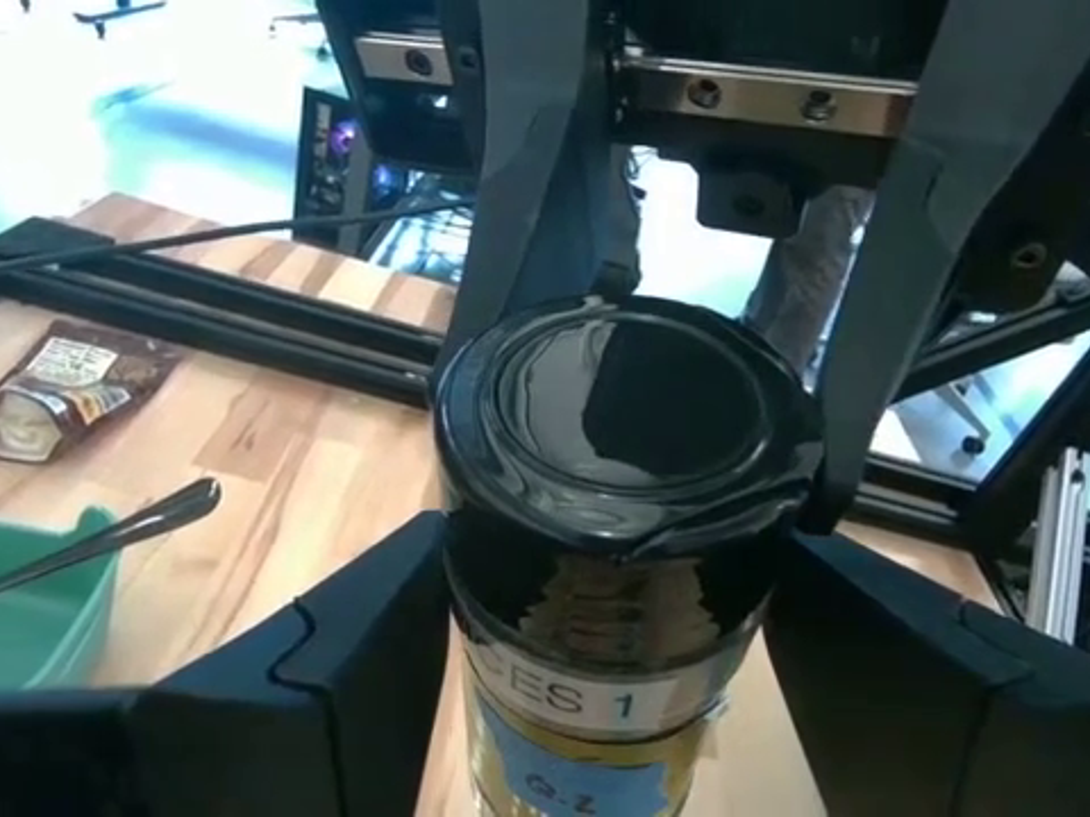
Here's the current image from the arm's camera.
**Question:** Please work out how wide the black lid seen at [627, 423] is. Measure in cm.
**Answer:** roughly 4.3 centimeters

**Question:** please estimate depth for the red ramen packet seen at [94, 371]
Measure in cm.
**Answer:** roughly 45.5 centimeters

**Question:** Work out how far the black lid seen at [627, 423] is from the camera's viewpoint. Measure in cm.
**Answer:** roughly 8.2 centimeters

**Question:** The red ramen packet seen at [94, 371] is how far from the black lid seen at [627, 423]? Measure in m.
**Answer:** roughly 0.473 meters

